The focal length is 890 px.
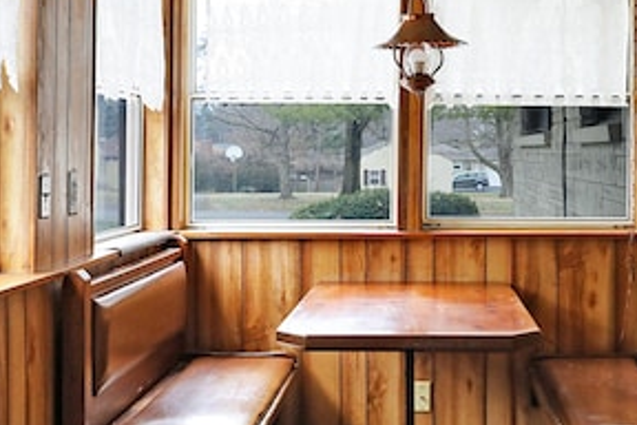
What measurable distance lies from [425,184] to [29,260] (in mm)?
1598

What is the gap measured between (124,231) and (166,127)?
448 millimetres

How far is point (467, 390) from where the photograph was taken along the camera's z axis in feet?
11.2

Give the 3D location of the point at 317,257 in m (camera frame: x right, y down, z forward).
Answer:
(0.00, 0.18, 3.51)

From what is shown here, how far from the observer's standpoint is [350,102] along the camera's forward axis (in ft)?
11.7

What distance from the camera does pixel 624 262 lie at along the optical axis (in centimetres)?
336

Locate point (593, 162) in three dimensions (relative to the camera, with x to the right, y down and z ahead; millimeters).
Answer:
(1105, -199, 3463)

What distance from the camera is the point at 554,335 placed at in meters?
3.38

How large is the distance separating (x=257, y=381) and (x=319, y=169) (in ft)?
3.07

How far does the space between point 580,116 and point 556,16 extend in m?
0.41

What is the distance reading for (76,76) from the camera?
8.97ft

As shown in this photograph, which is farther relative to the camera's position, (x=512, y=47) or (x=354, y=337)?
(x=512, y=47)

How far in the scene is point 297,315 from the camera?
2769mm

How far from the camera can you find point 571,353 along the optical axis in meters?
3.38

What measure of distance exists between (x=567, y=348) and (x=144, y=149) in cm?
184

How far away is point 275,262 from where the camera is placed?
354 centimetres

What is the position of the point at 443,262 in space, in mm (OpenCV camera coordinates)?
(492, 195, 3449)

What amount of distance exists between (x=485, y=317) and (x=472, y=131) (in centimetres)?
103

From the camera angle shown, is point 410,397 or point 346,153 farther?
point 346,153

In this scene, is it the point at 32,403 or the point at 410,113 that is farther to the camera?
the point at 410,113

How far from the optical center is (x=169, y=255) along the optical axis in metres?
3.35
